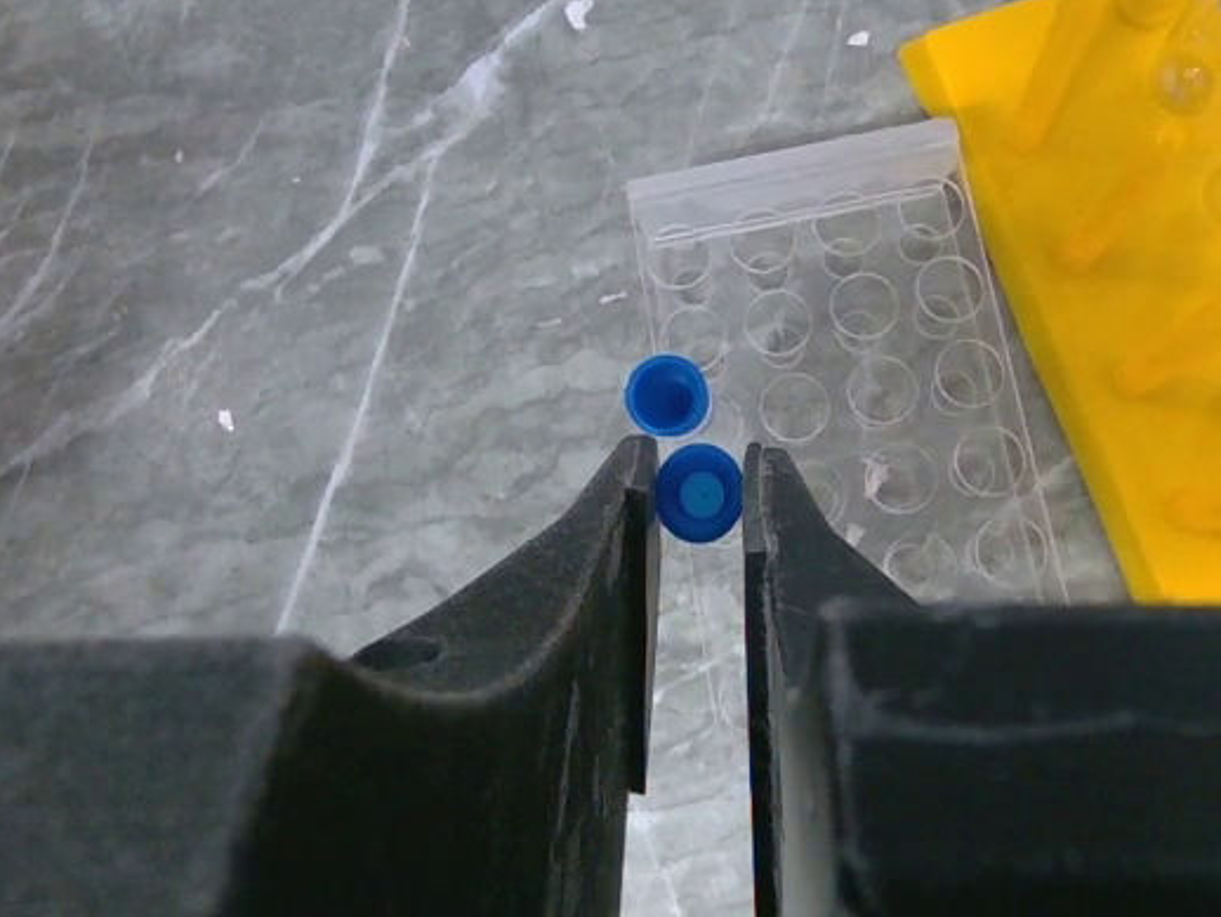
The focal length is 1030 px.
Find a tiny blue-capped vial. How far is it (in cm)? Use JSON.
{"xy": [665, 385], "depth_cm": 16.3}
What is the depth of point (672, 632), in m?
0.241
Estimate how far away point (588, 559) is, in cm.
9.9
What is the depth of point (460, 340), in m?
0.260
